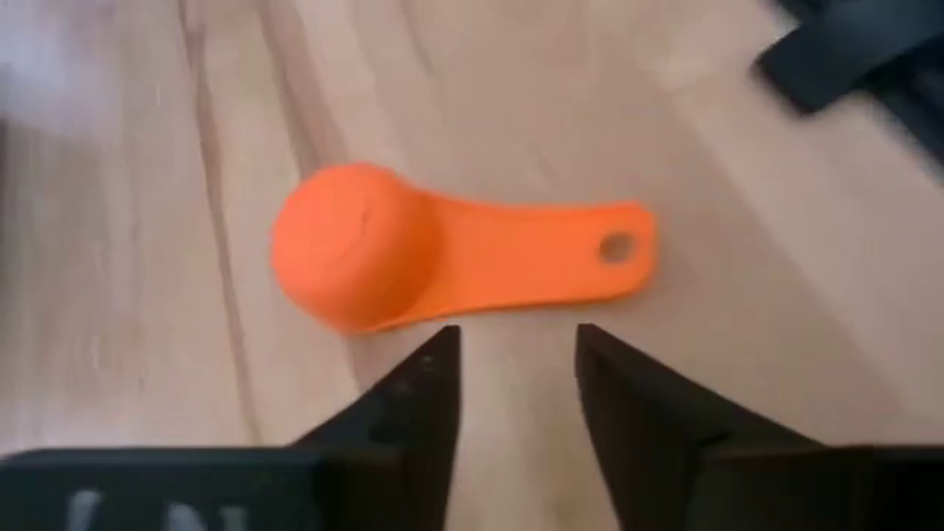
| the handle seen at column 546, row 257 left or right of hand | right |
| approach-axis distance from the gripper tips to the handle seen at column 546, row 257 (meters) | 0.053 |
| EE-frame vertical error the handle seen at column 546, row 257 (meters) | 0.005 up |
